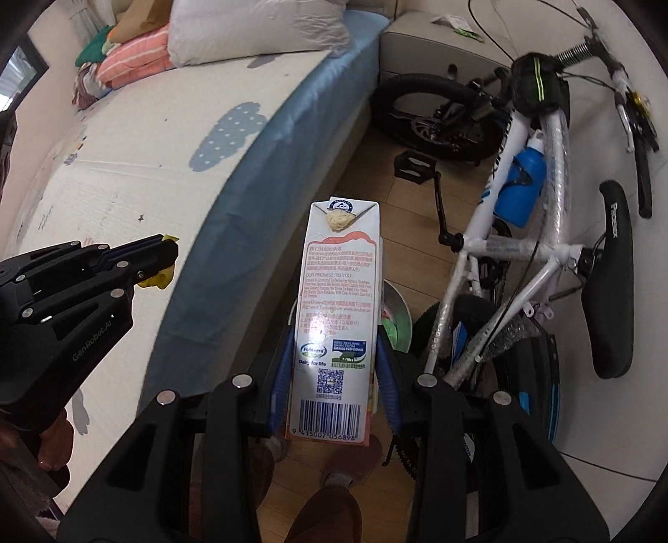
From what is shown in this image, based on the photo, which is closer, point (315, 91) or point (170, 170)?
point (170, 170)

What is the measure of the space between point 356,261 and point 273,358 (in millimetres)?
57

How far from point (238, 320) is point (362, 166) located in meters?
0.68

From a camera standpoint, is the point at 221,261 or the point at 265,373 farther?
the point at 221,261

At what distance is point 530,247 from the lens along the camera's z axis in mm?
302

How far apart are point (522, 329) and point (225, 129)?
535 mm

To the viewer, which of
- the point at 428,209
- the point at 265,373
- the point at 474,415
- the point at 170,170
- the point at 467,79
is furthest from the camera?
the point at 428,209

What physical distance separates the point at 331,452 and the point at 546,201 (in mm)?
774

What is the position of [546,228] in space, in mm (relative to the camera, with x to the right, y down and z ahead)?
(312, -59, 278)

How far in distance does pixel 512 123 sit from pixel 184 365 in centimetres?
69.5

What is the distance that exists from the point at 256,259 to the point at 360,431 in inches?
14.38

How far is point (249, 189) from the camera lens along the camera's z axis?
13.28 inches

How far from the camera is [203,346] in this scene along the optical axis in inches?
13.51

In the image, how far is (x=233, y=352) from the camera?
449mm

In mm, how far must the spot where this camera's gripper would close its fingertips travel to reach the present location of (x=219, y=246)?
253

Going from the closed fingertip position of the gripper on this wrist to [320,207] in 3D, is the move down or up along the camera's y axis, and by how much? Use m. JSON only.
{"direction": "up", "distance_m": 0.068}

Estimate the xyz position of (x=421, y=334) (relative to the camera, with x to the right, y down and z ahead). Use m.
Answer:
(0.192, 0.144, 0.529)

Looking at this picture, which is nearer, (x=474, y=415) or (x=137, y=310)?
(x=474, y=415)

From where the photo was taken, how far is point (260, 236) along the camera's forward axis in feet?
1.33

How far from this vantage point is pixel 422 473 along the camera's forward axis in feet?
0.14

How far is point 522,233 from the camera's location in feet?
1.19

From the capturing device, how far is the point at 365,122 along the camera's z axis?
0.72 metres

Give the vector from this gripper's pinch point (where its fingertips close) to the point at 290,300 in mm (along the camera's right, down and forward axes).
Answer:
(-127, 56, 614)

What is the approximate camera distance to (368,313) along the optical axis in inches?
4.31

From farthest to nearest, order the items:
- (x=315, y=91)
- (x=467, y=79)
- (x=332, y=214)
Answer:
(x=467, y=79), (x=315, y=91), (x=332, y=214)

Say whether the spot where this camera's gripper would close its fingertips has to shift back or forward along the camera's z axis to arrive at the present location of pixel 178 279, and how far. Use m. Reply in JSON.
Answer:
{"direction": "forward", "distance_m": 0.134}

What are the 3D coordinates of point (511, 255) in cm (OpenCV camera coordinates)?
(29.5, -2.1, 35.2)
